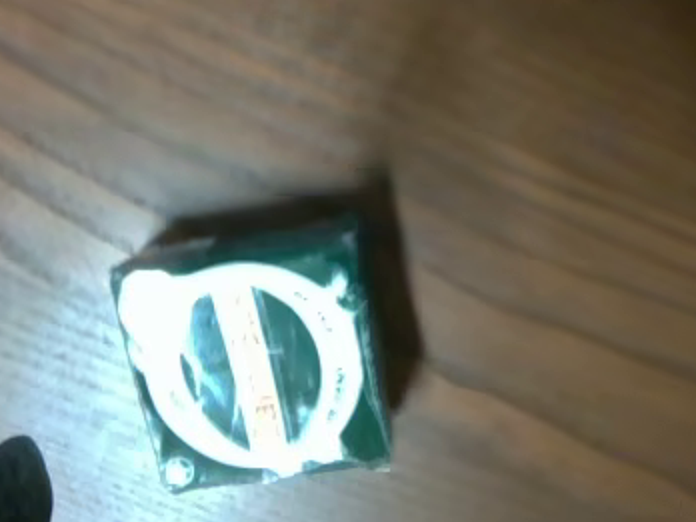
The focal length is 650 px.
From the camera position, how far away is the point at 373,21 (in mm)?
166

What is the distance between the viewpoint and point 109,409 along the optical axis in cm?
20.1

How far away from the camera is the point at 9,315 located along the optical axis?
0.194 metres

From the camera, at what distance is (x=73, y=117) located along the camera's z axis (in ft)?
0.581

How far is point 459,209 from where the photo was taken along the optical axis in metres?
0.178

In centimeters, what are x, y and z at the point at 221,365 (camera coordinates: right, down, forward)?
(-3.2, 2.6, 16.3)

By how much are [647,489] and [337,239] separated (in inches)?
4.95

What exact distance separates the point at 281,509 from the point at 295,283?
88 mm

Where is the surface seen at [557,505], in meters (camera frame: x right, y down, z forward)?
(0.064, 0.075, 0.201)

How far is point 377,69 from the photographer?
16.9cm

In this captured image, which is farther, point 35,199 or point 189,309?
point 35,199

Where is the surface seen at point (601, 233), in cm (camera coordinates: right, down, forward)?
(7.0, -0.8, 17.8)

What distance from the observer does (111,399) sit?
0.655 feet

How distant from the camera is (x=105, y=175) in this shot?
7.12 inches

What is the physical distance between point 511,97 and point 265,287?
0.081 m

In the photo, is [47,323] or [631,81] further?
[47,323]

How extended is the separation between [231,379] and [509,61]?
10.8 centimetres

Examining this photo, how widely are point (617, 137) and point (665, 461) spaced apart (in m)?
0.099

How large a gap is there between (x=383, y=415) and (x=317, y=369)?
2.1 centimetres

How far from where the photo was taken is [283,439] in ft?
0.549
